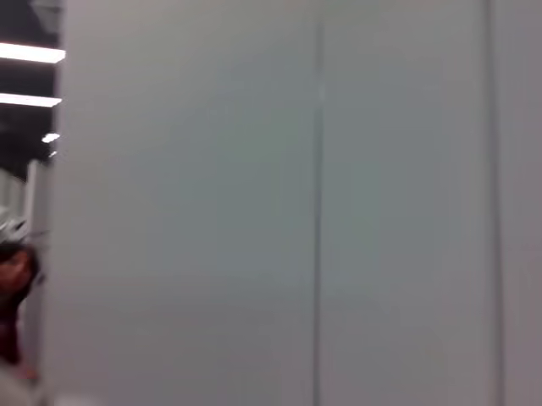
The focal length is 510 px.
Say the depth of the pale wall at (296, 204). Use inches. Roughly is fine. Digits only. 32
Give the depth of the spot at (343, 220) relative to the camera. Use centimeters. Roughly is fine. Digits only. 81
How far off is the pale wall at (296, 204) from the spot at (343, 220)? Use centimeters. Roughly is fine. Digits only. 8
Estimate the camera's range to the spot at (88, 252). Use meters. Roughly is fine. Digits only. 0.75
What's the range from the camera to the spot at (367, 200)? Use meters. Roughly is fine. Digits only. 0.82
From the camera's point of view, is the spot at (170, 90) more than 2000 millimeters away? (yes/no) No
